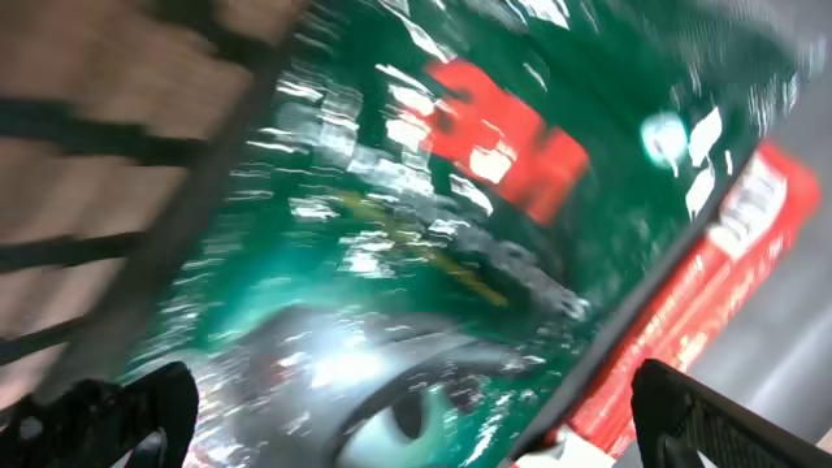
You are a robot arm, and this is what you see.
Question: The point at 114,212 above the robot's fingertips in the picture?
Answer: Yes.

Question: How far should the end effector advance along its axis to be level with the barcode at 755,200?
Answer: 6.5 cm.

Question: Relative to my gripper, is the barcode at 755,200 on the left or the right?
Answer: Right.

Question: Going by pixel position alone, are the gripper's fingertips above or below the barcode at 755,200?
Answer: Below.

